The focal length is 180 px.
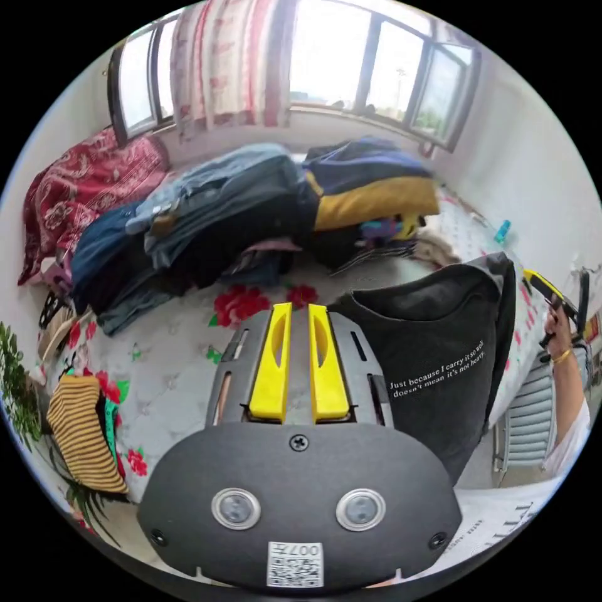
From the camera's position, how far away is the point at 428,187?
0.237 meters
